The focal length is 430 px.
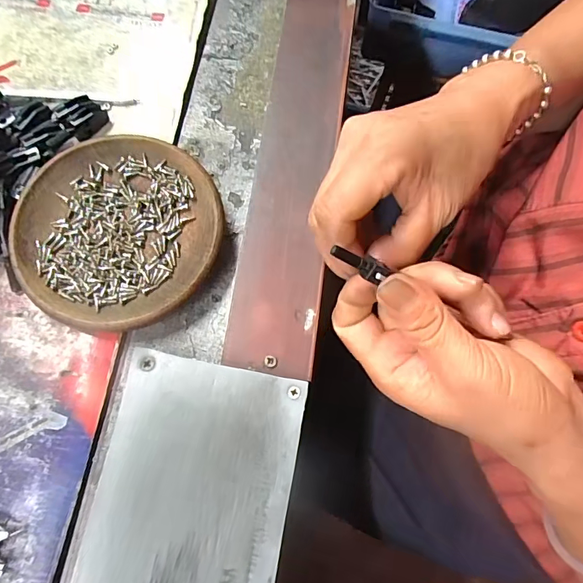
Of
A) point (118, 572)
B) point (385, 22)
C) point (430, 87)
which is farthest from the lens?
point (430, 87)

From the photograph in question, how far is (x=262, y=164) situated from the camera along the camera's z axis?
10.68 inches

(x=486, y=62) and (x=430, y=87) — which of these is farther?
(x=430, y=87)

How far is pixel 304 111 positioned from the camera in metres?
0.284

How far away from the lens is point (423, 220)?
0.724 ft

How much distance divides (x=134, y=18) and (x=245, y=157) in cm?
13.2

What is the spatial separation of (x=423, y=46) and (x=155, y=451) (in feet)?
1.573

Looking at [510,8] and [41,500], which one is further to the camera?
[510,8]

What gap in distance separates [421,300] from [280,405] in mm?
91

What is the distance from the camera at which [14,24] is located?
29.6 centimetres

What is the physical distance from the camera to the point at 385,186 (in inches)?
7.93

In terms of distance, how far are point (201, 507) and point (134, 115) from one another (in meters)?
0.237

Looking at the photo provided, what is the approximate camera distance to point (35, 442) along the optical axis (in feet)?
0.725

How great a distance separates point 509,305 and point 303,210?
0.147 meters

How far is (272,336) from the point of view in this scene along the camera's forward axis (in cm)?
24.2

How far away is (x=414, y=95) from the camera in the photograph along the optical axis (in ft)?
1.793

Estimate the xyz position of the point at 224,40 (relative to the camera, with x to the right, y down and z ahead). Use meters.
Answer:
(-0.046, -0.173, 0.298)

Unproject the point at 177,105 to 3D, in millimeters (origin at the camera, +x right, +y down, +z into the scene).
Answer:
(-74, -120, 278)

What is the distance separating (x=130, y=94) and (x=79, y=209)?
0.088 meters

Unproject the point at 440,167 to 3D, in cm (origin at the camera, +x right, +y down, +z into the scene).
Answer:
(7.2, -6.0, 21.1)

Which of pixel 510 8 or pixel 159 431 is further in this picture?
pixel 510 8

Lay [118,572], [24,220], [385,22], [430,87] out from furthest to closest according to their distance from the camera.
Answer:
[430,87]
[385,22]
[24,220]
[118,572]

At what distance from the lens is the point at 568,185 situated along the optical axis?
249 millimetres
